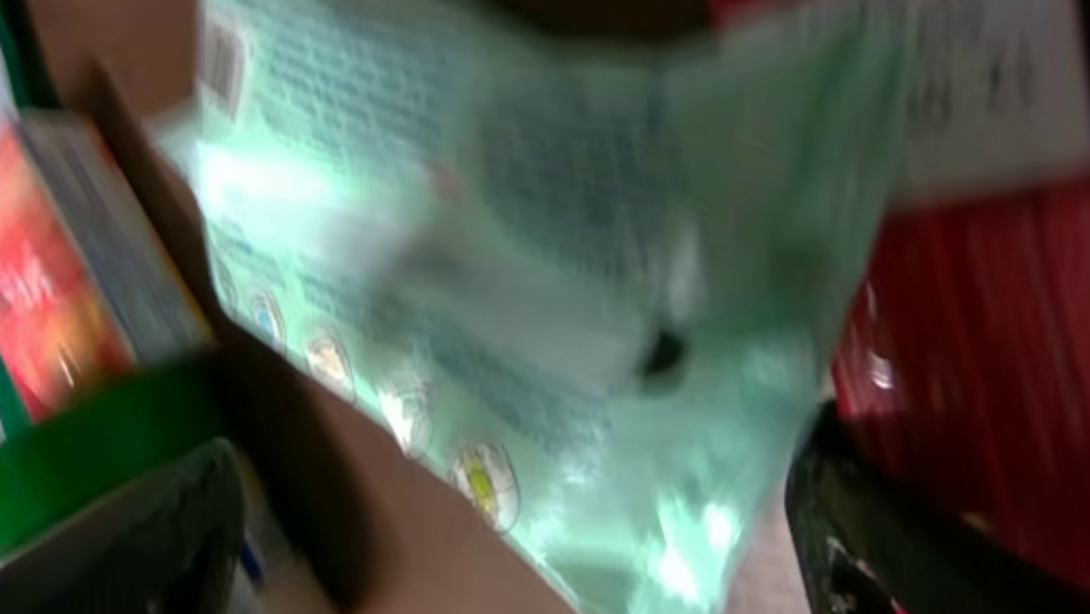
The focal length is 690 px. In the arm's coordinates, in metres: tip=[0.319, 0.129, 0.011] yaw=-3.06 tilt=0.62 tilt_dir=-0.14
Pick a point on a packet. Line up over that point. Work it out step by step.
Packet: at (41, 245)
Spot straight below the gripper: (526, 477)
Offset right in the picture: about -0.138 m
Offset up in the picture: about 0.012 m
Picture right, in the arm's axes = (cos(yaw), sin(yaw)) = (cos(-3.06), sin(-3.06)) = (-0.997, -0.082)
Picture up, in the arm's axes = (-sin(yaw), cos(yaw)) = (0.082, -0.997)
Move = offset right * picture right + offset up * picture up = -0.138 * (-0.997, -0.082) + 0.012 * (0.082, -0.997) = (0.139, -0.001) m
Target = tip + move = (0.319, 0.129) + (0.139, -0.001) = (0.458, 0.128) m
Length of the move = sqrt(0.139^2 + (-0.001)^2) = 0.139 m
Lined up already (within 0.02 m)? 0.139 >= 0.02, so no
